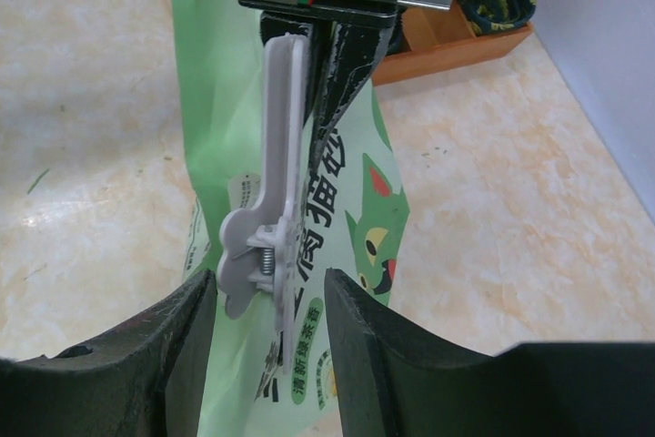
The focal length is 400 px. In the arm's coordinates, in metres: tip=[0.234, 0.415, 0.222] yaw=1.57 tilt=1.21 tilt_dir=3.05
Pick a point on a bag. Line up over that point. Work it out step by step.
Bag: at (216, 100)
Where the gripper would land: (270, 277)
Gap right in the image ≈ -0.024 m
Gap up in the image ≈ 0.092 m
Image right, in the arm's axes = (cos(yaw), sin(yaw)) = (cos(1.57), sin(1.57)) = (0.001, 1.000)
Image up, in the arm's axes = (-sin(yaw), cos(yaw)) = (-1.000, 0.001)
Move = gap right × image right + gap up × image up = -0.024 × (0.001, 1.000) + 0.092 × (-1.000, 0.001) = (-0.092, -0.024) m
Target = tip + move = (0.234, 0.415) + (-0.092, -0.024) = (0.142, 0.391) m
Distance to move = √((-0.092)² + (-0.024)²) = 0.095 m
Lined up before moving (within 0.02 m)? 0.095 ≥ 0.02, so no
